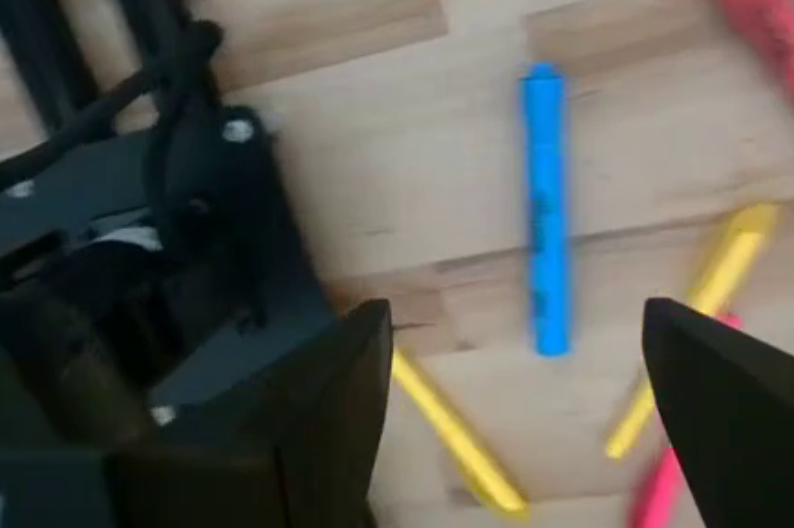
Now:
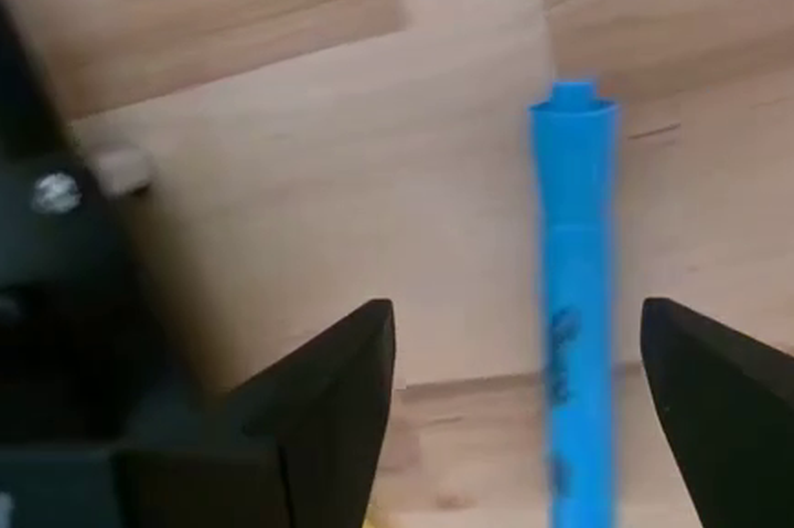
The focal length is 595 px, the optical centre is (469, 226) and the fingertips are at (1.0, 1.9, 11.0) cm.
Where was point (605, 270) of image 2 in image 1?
[563, 173]
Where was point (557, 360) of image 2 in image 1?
[536, 230]
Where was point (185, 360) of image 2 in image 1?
[303, 251]
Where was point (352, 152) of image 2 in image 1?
[413, 108]
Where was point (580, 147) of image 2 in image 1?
[548, 101]
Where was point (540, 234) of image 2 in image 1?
[526, 153]
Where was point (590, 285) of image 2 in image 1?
[554, 182]
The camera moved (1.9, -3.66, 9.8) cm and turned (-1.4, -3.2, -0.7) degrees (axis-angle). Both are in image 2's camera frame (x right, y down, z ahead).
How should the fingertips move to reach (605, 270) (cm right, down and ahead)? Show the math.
Same point in image 1: (563, 173)
Lens distortion: small
Corrected for the turn = (563, 173) rotated by (1.4, 3.2, 0.7) degrees = (598, 159)
Parallax in y = 159 - 270 = -111 px
Pixels from centre = 159 - 226 = -67 px
Depth = (focal length × move down - pixels from centre × move ahead) / parallax = (595 × (-3.66) - (-67) × 9.8) / (-111) = (-2177.7 - (-656.6)) / (-111) = -1521.1 / (-111) = 13.7 cm
Right of the camera = (x - centre x) × depth / focal length = (605 - 469) × 13.7 / 595 = 3.1 cm
Down from the camera = (y - centre y) × depth / focal length = (270 - 226) × 13.7 / 595 = 1.0 cm
From the fingertips = (right, down, depth) - fingertips = (3.1, 1.0, 13.7) - (1.0, 1.9, 11.0) = (2.1, -0.9, 2.7) cm
If I closed now, would that point be between the fingertips? no
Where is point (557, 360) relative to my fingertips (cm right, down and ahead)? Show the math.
Same point in image 1: (536, 230)
Lens distortion: small
Corrected for the turn = (536, 230) rotated by (1.4, 3.2, 0.7) degrees = (570, 216)
Parallax in y = 216 - 360 = -144 px
Pixels from centre = 216 - 226 = -10 px
Depth = (focal length × move down - pixels from centre × move ahead) / parallax = (595 × (-3.66) - (-10) × 9.8) / (-144) = (-2177.7 - (-98)) / (-144) = -2079.7 / (-144) = 14.4 cm
Right of the camera = (x - centre x) × depth / focal length = (557 - 469) × 14.4 / 595 = 2.1 cm
Down from the camera = (y - centre y) × depth / focal length = (360 - 226) × 14.4 / 595 = 3.2 cm
From the fingertips = (right, down, depth) - fingertips = (2.1, 3.2, 14.4) - (1.0, 1.9, 11.0) = (1.1, 1.3, 3.4) cm
If I closed now, would that point be between the fingertips? no
